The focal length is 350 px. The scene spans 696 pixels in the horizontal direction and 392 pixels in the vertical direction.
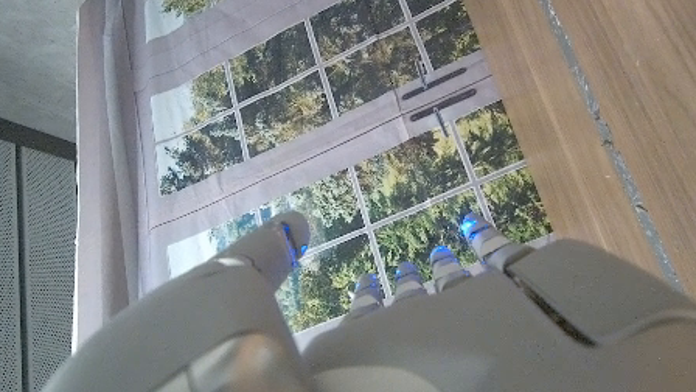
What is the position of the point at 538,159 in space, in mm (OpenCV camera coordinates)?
(278, -49, 476)

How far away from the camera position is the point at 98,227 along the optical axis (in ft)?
2.472

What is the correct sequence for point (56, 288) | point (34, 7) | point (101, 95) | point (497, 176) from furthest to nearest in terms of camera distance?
point (56, 288)
point (34, 7)
point (101, 95)
point (497, 176)

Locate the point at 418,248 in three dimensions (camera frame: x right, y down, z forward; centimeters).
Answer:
(12.0, 8.0, 56.7)

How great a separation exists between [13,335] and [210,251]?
90.0 cm

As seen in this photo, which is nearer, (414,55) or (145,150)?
(414,55)

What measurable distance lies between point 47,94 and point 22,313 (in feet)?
2.164

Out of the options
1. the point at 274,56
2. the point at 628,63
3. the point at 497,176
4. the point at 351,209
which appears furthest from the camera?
the point at 274,56

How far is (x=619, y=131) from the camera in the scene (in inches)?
10.24

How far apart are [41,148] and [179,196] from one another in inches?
41.70

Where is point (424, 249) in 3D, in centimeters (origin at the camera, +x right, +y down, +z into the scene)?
(13.0, 8.2, 56.3)

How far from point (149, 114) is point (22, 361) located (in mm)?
862

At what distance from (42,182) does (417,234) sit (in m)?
1.452

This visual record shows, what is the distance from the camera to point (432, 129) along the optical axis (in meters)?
0.608

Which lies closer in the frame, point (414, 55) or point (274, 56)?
point (414, 55)

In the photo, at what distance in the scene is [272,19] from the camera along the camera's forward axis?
79.0 cm

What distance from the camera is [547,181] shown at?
0.457 m

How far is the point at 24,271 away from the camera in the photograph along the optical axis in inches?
48.95

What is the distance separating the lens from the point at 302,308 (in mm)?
603

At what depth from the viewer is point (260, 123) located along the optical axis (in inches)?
28.79

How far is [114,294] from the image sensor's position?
0.709 metres

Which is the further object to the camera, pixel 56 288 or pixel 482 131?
pixel 56 288

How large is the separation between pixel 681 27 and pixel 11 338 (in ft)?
5.195
